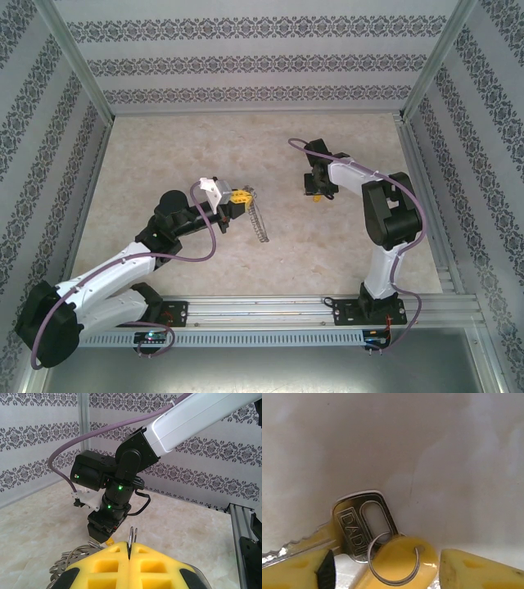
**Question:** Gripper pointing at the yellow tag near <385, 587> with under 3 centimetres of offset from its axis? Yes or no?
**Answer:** Yes

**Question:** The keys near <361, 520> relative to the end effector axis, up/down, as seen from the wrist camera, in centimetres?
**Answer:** Up by 0.6 centimetres

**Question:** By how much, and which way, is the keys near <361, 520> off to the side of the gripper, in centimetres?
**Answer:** Left by 0.9 centimetres

